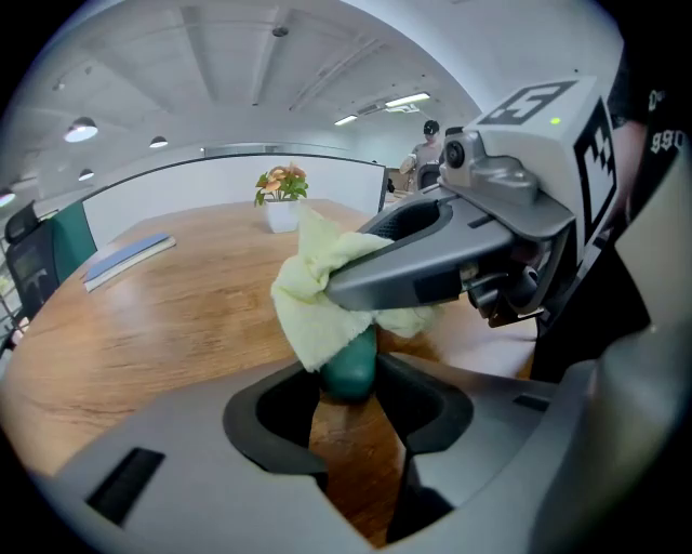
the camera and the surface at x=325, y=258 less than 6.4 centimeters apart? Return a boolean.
false
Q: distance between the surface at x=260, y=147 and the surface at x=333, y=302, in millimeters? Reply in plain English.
The Euclidean distance from the surface at x=260, y=147 to the surface at x=333, y=302 measures 6289 millimeters.
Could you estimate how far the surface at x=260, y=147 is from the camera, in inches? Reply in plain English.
Looking through the camera, the surface at x=260, y=147 is about 160.3 inches away.
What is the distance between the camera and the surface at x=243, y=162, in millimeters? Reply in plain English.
From the viewpoint of this photo, the surface at x=243, y=162 is 610 millimeters away.
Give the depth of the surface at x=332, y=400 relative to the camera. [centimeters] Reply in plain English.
Measured from the camera, the surface at x=332, y=400 is 9.4 centimeters away.
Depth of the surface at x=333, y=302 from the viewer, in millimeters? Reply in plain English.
The z-distance from the camera to the surface at x=333, y=302 is 115 millimeters.
